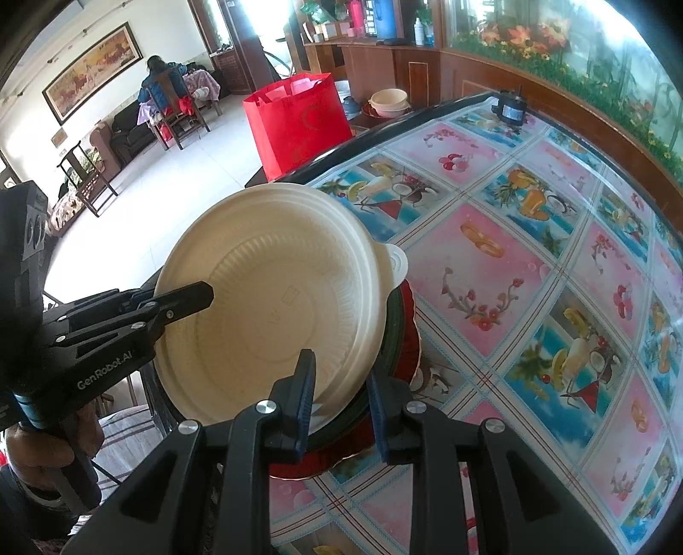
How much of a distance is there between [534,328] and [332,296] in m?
0.183

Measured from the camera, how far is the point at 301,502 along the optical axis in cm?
15.0

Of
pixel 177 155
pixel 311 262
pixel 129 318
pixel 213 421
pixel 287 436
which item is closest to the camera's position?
pixel 287 436

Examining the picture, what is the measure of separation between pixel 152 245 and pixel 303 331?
6.207 feet

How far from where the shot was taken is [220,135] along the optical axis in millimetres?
2183

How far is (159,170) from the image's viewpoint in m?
2.157

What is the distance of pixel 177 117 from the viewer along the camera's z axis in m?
2.038

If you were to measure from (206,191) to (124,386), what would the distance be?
141.5cm

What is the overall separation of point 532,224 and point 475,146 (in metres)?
0.163

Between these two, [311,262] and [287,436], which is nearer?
[287,436]

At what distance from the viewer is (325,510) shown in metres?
0.144

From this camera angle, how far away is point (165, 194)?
1816 mm

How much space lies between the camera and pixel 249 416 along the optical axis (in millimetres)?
72

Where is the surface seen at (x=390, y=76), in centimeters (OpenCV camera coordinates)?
(27.3, -113.6, 105.0)

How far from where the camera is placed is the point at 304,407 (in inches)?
3.21

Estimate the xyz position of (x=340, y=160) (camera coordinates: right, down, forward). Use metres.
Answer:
(0.001, -0.177, 0.334)

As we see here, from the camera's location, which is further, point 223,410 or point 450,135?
point 450,135
